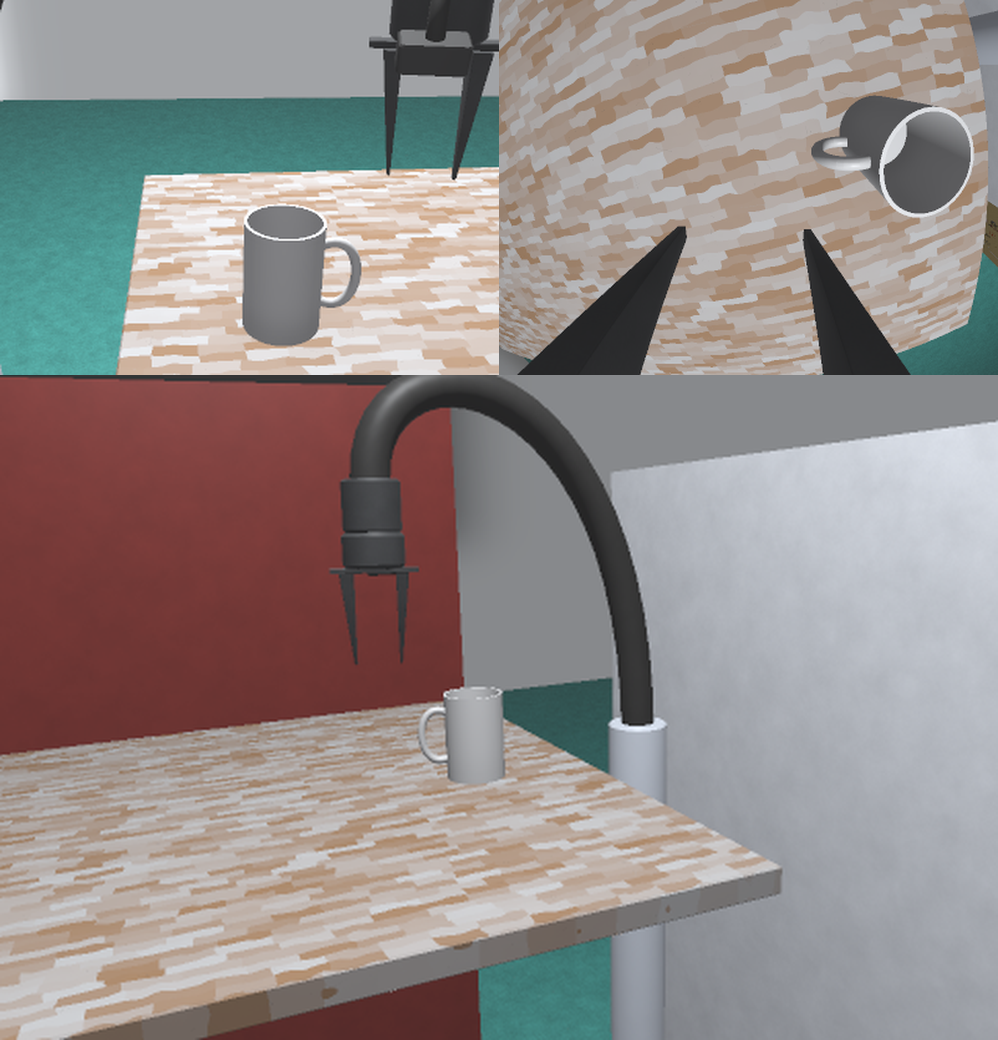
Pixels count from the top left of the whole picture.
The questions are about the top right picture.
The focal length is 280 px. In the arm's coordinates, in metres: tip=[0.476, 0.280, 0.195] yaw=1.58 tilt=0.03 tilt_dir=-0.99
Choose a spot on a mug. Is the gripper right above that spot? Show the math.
Mug: at (912, 157)
Where the gripper would land: (760, 149)
Gap right in the picture ≈ 0.150 m
Gap up in the picture ≈ 0.005 m (measured parallel to the ground, though from here the point appears below the landing spot)
Picture right, in the arm's axes = (cos(yaw), sin(yaw)) = (cos(1.58), sin(1.58)) = (-0.009, 1.000)
Picture up, in the arm's axes = (-sin(yaw), cos(yaw)) = (-1.000, -0.009)
Move = gap right · picture right + gap up · picture up = 0.150 · (-0.009, 1.000) + 0.005 · (-1.000, -0.009) = (-0.006, 0.150) m
Goal = tip + move = (0.476, 0.280) + (-0.006, 0.150) = (0.470, 0.430) m
Distance to move = √((-0.006)² + 0.150²) = 0.150 m
Lined up (within 0.02 m)? 0.150 ≥ 0.02, so no
